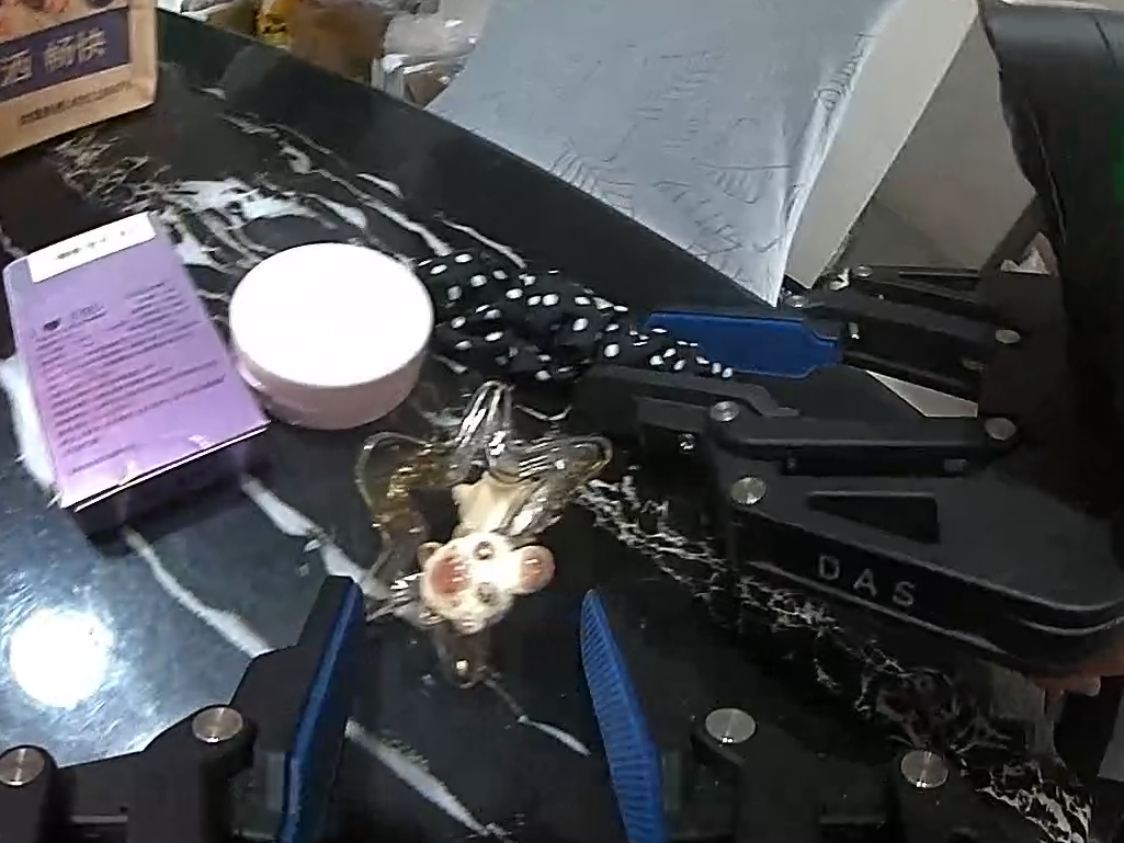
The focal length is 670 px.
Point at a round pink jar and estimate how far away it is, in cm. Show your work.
Pixel: (329, 335)
Edges: (229, 336), (430, 336)
Size in pixels = 430 - 229 = 201 px
True size ≈ 4.8 cm
Depth = focal length * true size / size in pixels = 670 * 4.8 / 201 = 16.0 cm
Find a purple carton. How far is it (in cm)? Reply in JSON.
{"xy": [131, 365], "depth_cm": 14.7}
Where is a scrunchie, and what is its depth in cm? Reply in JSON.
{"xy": [525, 317], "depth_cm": 17.8}
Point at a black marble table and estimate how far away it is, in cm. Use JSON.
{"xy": [207, 579], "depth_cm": 13.7}
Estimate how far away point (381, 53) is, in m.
1.437
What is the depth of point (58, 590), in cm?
12.7
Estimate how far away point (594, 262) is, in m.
0.231
